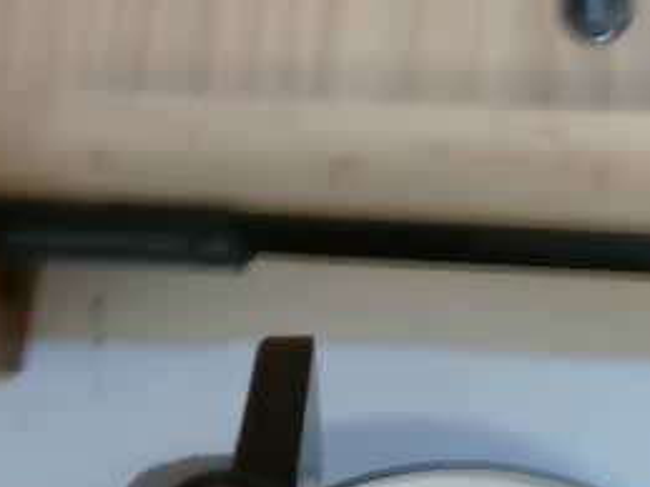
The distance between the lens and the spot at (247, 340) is 44.2 cm.
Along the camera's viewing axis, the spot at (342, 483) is 41.2 cm out.
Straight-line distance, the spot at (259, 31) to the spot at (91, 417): 12.4 cm.
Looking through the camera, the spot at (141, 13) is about 46.3 cm away.
